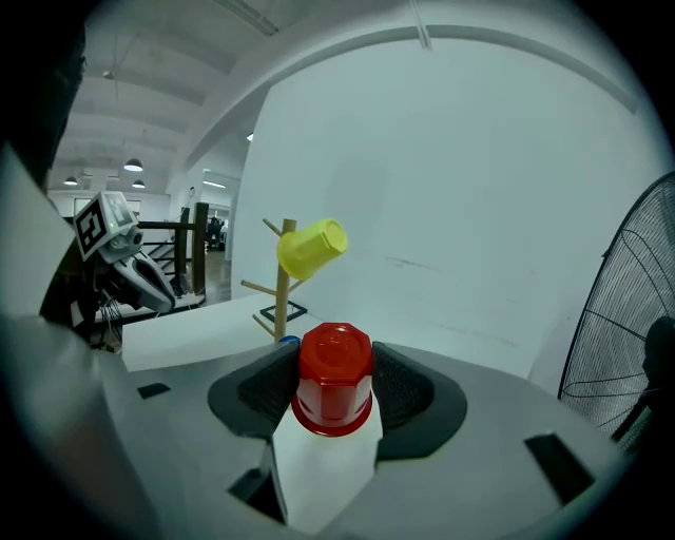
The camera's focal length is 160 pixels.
<question>Which is farther away in this picture, the spot at (336, 139) or the spot at (194, 257)?
A) the spot at (194, 257) B) the spot at (336, 139)</question>
<answer>A)</answer>
<question>Quick sanity check: the spot at (207, 172) more than 1700 millimetres out from the camera?
A) Yes B) No</question>
<answer>A)</answer>
<question>What's the distance to the spot at (304, 364) from the camera position?
A) 85 millimetres B) 32 millimetres C) 52 millimetres</question>
<answer>A)</answer>
<question>Guess how far the spot at (405, 321) is from the lens.
A) 451 millimetres B) 216 millimetres</question>
<answer>A)</answer>
<question>How far is the spot at (213, 282) from where the picture was taken?
A) 1576 millimetres B) 966 millimetres C) 2572 millimetres D) 4195 millimetres</question>
<answer>C)</answer>
